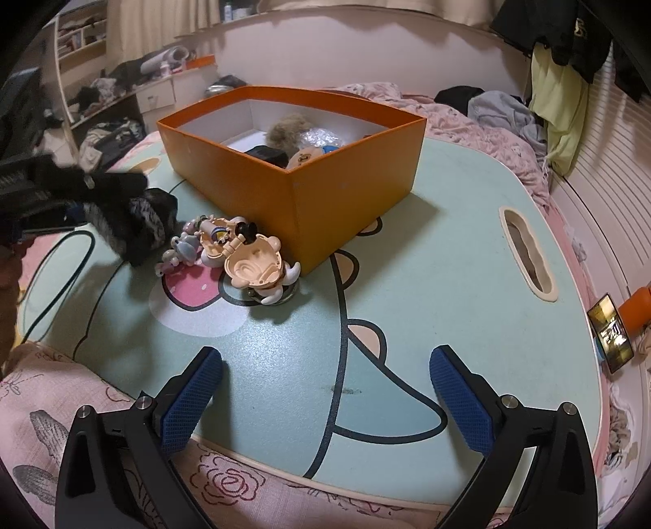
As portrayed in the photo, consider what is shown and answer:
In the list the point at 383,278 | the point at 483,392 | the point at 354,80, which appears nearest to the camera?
the point at 483,392

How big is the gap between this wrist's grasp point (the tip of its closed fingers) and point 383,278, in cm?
5.1

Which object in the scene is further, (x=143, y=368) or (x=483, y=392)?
(x=143, y=368)

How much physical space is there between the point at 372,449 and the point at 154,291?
0.522 ft

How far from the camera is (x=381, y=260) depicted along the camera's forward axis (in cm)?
15.5

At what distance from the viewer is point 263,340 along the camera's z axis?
0.123m

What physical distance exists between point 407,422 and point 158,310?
0.154m

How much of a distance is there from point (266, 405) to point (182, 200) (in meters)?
0.200

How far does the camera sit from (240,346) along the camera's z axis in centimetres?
12.1

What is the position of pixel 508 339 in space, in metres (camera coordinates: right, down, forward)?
(0.113, 0.041, 0.119)

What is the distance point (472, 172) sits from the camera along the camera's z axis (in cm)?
23.0

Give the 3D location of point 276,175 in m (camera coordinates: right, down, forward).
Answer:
(-0.021, -0.043, 0.103)

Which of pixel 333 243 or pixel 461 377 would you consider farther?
pixel 333 243

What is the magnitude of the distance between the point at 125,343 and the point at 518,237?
0.324 meters

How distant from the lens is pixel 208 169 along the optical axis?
0.520 feet

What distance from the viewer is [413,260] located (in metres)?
0.156

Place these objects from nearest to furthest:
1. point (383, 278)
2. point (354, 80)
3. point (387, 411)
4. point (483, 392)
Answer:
point (483, 392), point (387, 411), point (383, 278), point (354, 80)

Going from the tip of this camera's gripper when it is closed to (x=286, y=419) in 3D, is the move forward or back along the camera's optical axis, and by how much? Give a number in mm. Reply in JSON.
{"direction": "back", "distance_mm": 30}

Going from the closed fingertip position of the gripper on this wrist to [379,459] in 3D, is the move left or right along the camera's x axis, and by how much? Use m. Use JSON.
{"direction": "right", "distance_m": 0.023}

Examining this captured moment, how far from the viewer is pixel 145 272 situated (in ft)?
0.494

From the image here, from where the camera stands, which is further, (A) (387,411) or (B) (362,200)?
(B) (362,200)

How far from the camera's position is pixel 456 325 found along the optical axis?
0.127 m

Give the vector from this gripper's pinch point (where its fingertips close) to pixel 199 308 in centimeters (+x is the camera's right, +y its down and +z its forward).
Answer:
(-7.5, -1.5, 0.5)

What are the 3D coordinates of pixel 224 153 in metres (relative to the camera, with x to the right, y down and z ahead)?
(-0.057, -0.069, 0.125)

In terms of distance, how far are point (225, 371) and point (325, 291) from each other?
70 millimetres

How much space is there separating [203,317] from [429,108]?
1.015 m

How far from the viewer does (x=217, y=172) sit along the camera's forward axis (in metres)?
0.150
